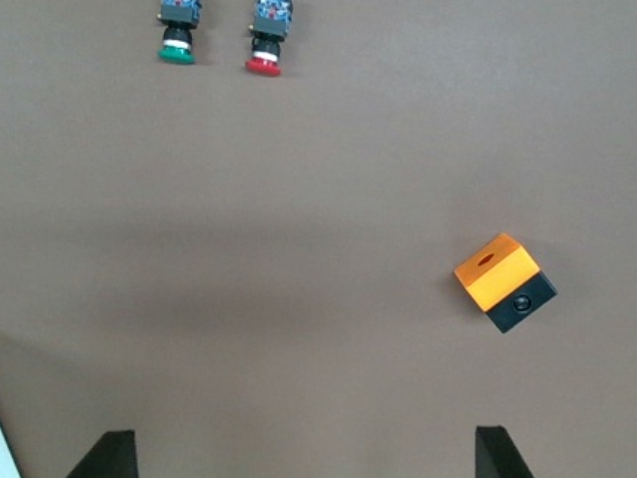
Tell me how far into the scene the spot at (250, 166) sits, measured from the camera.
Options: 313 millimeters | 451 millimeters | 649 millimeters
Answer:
649 millimeters
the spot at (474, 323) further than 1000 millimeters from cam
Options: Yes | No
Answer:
No
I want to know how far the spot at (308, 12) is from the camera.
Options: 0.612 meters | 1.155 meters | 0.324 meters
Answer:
0.612 meters
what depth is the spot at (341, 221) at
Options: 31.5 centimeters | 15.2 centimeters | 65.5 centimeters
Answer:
65.5 centimeters
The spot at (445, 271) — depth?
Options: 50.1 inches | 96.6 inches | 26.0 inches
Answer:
26.0 inches
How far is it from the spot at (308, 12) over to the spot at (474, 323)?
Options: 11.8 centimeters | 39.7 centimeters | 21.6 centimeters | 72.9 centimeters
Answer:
39.7 centimeters
